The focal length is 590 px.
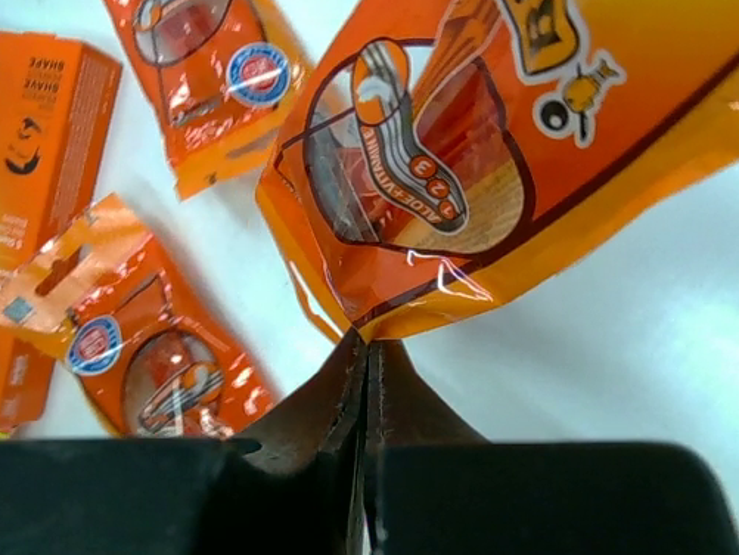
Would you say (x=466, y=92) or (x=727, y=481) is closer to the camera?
(x=466, y=92)

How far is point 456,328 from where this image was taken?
0.22m

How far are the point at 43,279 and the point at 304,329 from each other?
0.11 m

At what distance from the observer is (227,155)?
0.749 ft

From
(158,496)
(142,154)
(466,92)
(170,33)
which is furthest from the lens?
(142,154)

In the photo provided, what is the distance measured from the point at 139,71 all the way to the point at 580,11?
21.5 cm

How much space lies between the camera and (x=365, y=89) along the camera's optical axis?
0.357 ft

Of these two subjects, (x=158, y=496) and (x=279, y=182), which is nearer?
(x=158, y=496)

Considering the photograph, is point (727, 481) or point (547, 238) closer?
point (547, 238)

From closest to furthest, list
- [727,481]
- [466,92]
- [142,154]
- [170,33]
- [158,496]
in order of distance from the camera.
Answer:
[158,496]
[466,92]
[727,481]
[170,33]
[142,154]

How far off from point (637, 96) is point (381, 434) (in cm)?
5.5

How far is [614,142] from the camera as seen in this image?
7.8cm

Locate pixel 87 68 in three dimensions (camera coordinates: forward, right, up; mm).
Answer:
(257, -124, 92)

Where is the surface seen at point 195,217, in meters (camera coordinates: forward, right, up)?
(0.257, -0.076, 0.026)

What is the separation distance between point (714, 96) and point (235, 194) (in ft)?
0.69

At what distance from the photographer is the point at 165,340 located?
0.785ft

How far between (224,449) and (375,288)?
0.09 m

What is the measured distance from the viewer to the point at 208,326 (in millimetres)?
239

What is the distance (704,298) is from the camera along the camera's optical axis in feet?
0.63

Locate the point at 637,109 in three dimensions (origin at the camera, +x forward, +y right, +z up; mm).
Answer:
(74, 35, 22)

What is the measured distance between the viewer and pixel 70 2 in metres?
0.29

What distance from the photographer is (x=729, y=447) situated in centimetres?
18.9
